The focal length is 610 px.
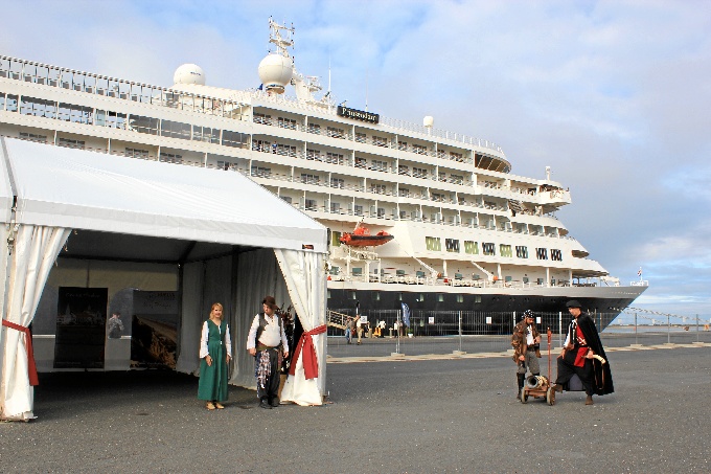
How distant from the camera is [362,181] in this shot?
1599 inches

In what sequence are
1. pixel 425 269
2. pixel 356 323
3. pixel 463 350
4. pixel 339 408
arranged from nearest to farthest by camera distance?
pixel 339 408 < pixel 463 350 < pixel 356 323 < pixel 425 269

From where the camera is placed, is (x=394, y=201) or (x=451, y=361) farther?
(x=394, y=201)

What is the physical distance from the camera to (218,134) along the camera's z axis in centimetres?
3572

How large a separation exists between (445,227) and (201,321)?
2888 centimetres

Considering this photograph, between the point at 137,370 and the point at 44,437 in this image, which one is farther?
the point at 137,370

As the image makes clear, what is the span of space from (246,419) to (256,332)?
1.53 meters

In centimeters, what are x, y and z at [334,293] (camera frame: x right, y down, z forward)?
(-117, 309, 3356)

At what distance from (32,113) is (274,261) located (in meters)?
25.0

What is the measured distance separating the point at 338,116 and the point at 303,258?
31.4 meters

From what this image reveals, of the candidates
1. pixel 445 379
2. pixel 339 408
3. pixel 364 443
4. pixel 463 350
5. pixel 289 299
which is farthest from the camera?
pixel 463 350

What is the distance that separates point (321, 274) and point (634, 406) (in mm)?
5272

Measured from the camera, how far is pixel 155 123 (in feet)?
112

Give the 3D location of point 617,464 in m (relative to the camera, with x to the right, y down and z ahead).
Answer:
(2.43, 2.10, 5.68)

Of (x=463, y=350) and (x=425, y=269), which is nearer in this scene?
(x=463, y=350)

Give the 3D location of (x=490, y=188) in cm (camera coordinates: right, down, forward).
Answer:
(1002, -356, 4538)

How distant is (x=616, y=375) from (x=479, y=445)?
9556mm

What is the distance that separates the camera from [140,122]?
111ft

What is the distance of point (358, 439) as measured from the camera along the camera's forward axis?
677 cm

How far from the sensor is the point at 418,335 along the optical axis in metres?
35.4

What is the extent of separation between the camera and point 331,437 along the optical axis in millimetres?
6898

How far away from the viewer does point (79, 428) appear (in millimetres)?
7207

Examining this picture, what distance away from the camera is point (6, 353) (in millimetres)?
7500
